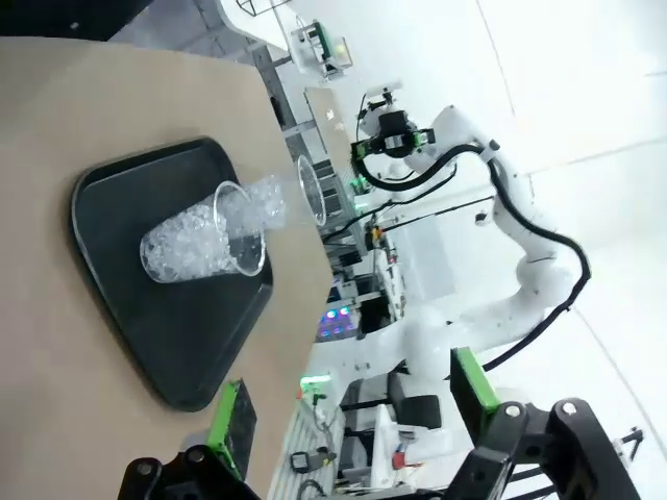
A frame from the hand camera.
**Tell me how far into the scene the point at [609, 174] sits, measured from the camera.**
10.8 ft.

**Distance of the point at [566, 219] relative to the point at [362, 15]?**
9.8 ft.

**So how far is the point at [622, 150] from the point at [153, 377]?**
14.9 ft.

**How far into the scene is the point at [58, 342], counting from the camera?**
0.7 ft.

**whether the point at [566, 219] is farther from the viewer than the point at [362, 15]
Reply YES or NO.**
YES.

**How far does the point at [564, 374] lie from the point of view of this shot?**
8.6 ft.

**Looking at this photo, what's the depth of the point at [622, 150]?**
10.3 ft.

